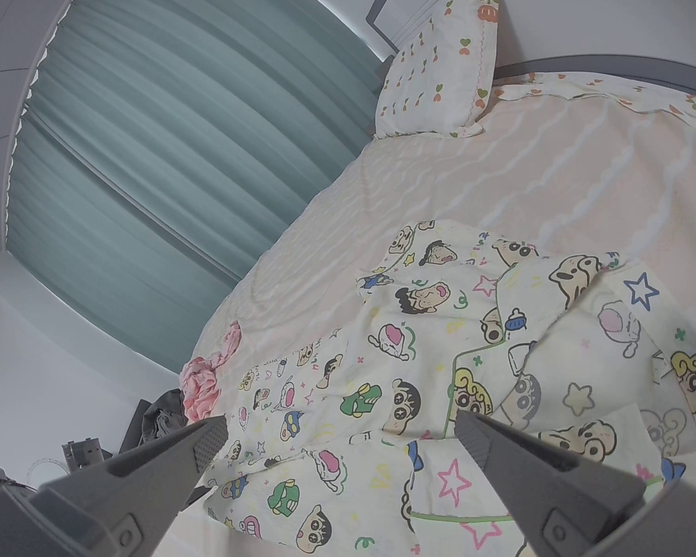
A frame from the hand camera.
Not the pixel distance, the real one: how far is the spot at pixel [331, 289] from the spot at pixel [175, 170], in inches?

58.8

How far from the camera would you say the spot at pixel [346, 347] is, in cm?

27.5

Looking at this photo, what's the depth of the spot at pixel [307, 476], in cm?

21.2

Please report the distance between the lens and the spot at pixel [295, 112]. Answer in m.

1.211

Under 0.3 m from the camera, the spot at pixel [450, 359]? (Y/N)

Y.

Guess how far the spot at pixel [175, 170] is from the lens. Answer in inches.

49.0

